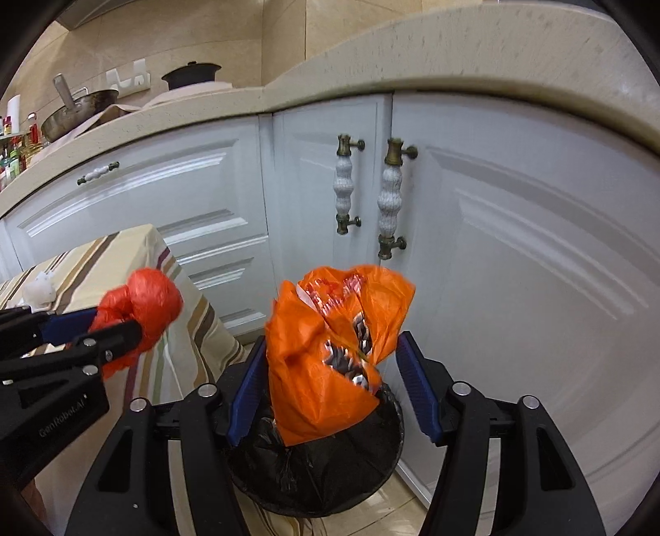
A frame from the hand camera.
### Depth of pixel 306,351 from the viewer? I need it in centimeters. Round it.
9

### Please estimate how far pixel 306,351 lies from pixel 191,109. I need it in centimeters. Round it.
55

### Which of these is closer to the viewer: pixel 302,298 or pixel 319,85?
pixel 302,298

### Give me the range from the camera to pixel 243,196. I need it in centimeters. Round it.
56

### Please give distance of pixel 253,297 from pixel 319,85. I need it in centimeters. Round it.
61

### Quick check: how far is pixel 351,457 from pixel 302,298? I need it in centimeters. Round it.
34

